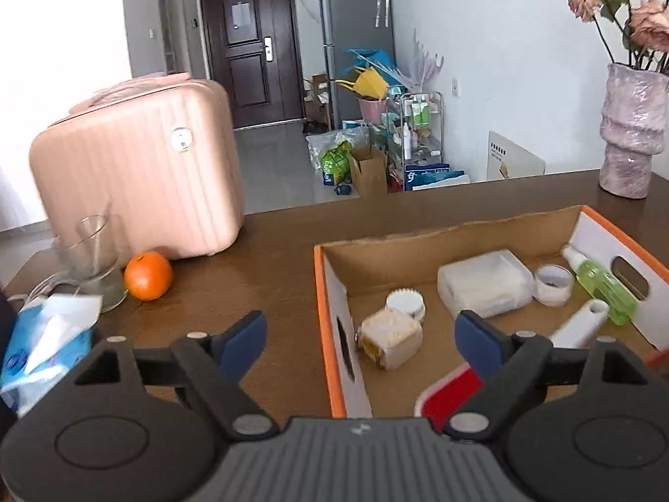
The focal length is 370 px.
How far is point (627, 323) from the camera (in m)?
0.306
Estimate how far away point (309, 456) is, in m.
0.051
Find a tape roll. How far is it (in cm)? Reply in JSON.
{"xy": [554, 283], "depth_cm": 35.5}
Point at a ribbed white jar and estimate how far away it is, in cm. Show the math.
Pixel: (406, 303)
Edge pixels: (389, 293), (425, 309)
Apparent size = √((425 - 389)² + (309 - 293)²) = 39 px
Actual size ≈ 4.0 cm
Depth = focal length × actual size / apparent size = 370 × 4.0 / 39 = 37.9 cm
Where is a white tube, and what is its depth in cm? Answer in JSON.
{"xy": [578, 325], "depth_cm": 29.9}
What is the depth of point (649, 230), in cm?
45.5
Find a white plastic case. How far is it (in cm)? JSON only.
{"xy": [484, 286], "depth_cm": 33.8}
